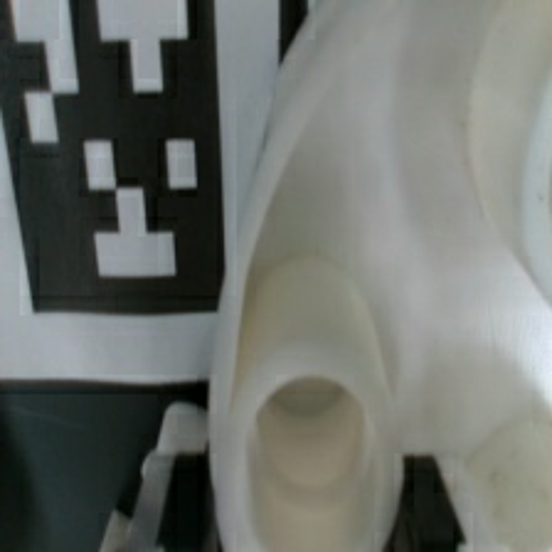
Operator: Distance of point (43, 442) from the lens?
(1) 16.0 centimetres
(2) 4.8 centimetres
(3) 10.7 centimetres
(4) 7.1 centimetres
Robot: 3
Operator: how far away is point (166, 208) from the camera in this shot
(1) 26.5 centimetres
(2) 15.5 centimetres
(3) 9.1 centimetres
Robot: 3
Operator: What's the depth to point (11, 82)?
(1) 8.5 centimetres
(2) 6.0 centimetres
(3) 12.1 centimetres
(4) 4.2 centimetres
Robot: 1
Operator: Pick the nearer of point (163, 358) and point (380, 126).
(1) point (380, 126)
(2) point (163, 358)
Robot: 1
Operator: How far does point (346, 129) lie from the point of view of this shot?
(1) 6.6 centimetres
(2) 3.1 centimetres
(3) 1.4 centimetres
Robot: 1
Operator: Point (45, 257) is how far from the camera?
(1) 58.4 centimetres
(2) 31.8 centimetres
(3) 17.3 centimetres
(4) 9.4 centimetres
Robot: 4
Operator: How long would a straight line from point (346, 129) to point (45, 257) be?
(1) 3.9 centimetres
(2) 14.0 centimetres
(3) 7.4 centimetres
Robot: 3
